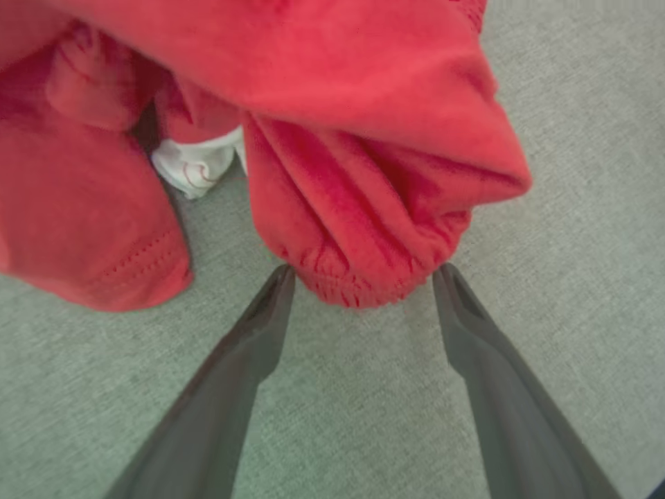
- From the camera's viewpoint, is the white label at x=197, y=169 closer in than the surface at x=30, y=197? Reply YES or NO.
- NO
